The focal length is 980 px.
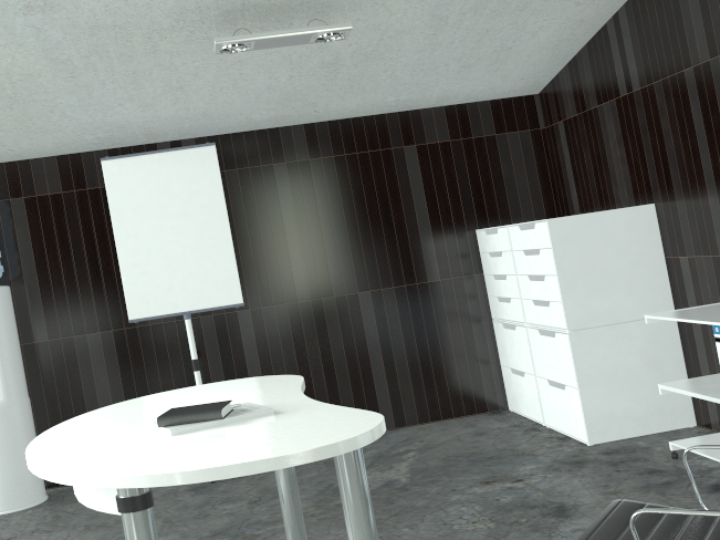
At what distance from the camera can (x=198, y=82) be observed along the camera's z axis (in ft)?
16.7

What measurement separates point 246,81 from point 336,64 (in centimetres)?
49

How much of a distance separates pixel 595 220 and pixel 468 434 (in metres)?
1.52

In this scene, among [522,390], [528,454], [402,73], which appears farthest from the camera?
[522,390]

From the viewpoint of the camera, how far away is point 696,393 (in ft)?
13.9

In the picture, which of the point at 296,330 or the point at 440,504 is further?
the point at 296,330

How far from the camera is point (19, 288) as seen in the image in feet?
19.2

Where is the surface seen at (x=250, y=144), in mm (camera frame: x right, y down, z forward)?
(-686, -786, 6095)

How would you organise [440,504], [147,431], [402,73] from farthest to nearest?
[402,73] → [440,504] → [147,431]

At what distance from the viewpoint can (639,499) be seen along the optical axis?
4.04 m

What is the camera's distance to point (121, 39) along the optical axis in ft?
14.3

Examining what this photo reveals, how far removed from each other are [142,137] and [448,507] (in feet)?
9.59

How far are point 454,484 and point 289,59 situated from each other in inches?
88.8

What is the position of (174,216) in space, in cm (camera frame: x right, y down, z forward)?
(-107, -31, 561)

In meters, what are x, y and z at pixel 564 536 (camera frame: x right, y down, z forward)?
(0.76, 0.99, 3.72)

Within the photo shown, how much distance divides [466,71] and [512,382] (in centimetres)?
193

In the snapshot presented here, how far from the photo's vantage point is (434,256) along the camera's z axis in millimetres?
6275

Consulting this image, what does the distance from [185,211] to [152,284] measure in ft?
1.51

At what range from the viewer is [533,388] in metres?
5.75

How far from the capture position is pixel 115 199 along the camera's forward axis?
558cm

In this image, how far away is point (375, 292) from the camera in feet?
20.4

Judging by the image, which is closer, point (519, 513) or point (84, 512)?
point (519, 513)

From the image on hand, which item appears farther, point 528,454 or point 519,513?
point 528,454
